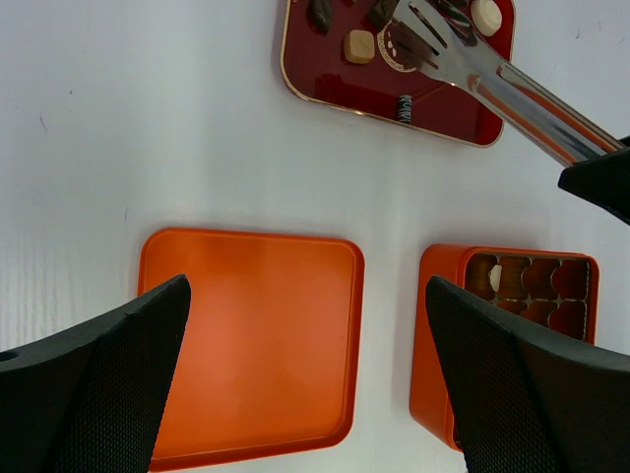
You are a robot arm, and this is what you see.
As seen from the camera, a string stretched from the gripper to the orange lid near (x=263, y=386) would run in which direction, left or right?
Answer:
Left
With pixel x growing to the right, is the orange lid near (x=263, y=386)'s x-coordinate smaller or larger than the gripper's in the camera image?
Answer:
Smaller
